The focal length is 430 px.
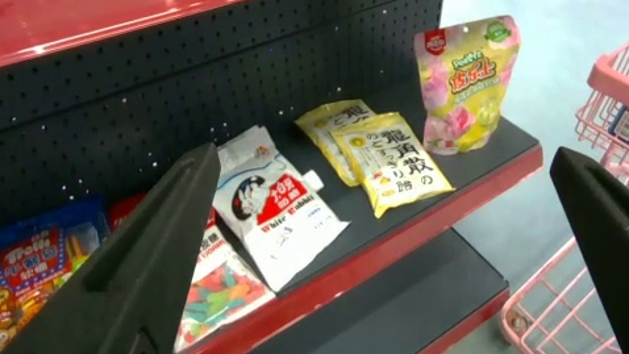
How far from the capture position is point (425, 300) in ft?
2.963

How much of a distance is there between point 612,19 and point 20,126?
8.475 ft

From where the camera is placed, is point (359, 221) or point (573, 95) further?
point (573, 95)

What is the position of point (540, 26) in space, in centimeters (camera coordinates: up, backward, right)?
(76.7, -211.9, 115.1)

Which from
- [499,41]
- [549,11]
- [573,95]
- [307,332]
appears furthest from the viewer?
[549,11]

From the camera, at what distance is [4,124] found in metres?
0.566

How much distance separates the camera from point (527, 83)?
1784 millimetres

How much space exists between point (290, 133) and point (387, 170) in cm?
19.9

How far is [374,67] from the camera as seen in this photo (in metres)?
0.811

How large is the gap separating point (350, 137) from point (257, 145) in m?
0.150

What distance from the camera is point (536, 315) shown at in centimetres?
95.9

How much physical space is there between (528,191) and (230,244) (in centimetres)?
96.0

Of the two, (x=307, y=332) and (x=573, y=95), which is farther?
(x=573, y=95)

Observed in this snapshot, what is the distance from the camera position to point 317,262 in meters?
0.578

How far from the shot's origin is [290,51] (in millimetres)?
705

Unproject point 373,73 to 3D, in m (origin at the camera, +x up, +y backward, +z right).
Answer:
(0.195, -0.815, 0.111)

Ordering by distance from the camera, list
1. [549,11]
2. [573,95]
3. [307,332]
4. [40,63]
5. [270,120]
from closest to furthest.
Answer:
[40,63]
[270,120]
[307,332]
[573,95]
[549,11]

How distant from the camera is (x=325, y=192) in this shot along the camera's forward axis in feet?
2.172

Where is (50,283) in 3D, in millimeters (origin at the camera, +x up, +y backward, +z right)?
(-129, -550, -316)

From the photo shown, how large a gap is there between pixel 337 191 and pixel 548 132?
1245 mm

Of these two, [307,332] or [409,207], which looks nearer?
[409,207]

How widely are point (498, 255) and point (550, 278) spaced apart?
0.134 metres

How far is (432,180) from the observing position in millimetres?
645
